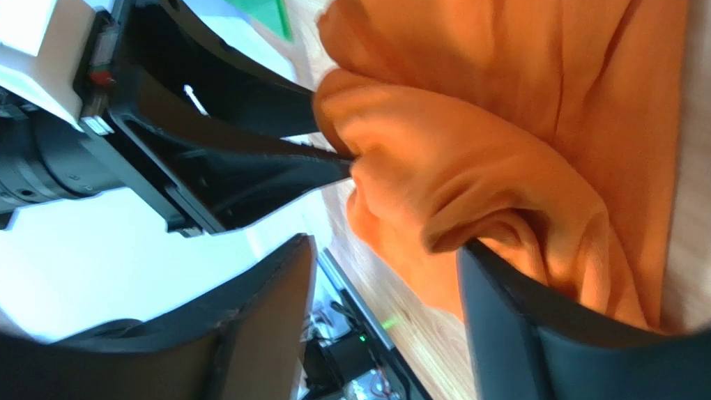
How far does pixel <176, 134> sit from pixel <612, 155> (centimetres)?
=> Roughly 16.1 cm.
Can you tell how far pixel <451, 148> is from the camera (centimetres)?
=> Roughly 16.1 cm.
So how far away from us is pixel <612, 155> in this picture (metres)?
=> Roughly 0.146 m.
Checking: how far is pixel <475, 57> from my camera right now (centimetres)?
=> Roughly 18.1 cm.
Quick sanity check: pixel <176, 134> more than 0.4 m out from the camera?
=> No.
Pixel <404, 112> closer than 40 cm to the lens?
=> Yes.
